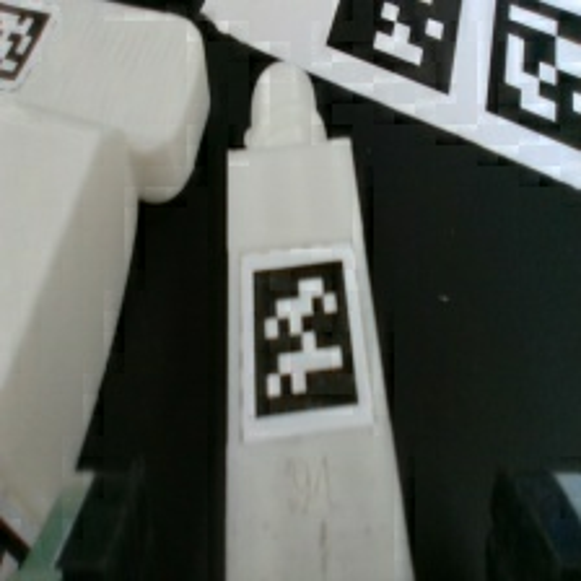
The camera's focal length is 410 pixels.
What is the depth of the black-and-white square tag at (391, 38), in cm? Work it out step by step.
True size ≈ 4.9 cm
Opposite edges: (331, 31), (455, 47)
Size in pixels = √((455 − 331)² + (47 − 31)²) = 125 px
Distance from the camera = focal length × true size ÷ size in pixels = 410 × 4.9 ÷ 125 = 16.1 cm
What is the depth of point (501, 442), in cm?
10.6
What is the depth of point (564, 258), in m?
0.127
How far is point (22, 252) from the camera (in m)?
0.090
